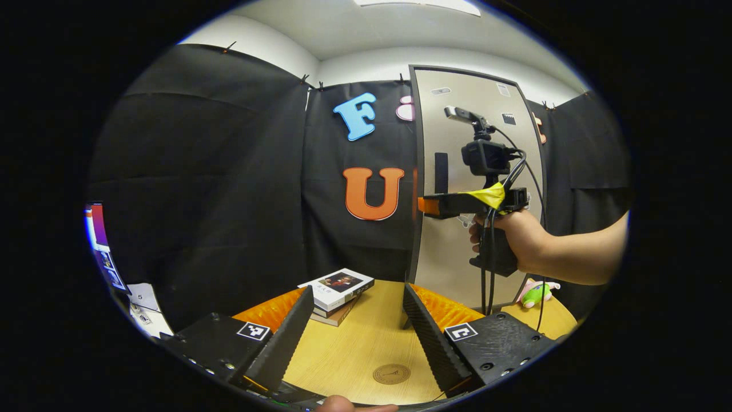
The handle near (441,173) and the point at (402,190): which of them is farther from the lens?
The point at (402,190) is further away.
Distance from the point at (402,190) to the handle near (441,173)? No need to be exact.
Best guess: 0.47 m.
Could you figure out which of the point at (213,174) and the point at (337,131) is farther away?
I think the point at (337,131).
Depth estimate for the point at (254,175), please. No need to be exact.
Depth: 0.70 m.
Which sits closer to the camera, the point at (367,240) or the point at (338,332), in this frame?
The point at (338,332) is the nearer one.
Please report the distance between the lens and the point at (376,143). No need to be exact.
It's about 0.89 m away.
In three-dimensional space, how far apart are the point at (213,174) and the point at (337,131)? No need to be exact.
Best guess: 0.69 m.
